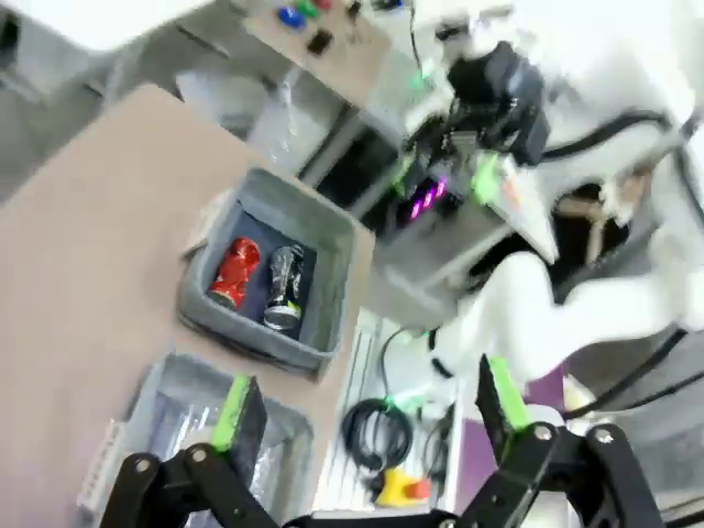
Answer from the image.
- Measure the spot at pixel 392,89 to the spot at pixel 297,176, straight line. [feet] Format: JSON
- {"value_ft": 2.2}
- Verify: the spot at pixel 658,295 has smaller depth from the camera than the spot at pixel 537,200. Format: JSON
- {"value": true}
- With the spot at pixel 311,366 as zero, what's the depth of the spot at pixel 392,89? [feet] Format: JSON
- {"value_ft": 4.3}
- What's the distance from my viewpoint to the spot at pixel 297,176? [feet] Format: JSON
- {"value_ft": 6.2}
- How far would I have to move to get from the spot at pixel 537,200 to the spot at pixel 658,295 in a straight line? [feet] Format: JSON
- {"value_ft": 5.7}
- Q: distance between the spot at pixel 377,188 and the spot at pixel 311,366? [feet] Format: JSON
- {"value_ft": 4.5}
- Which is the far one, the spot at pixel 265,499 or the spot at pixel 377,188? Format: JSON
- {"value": "spot at pixel 377,188"}
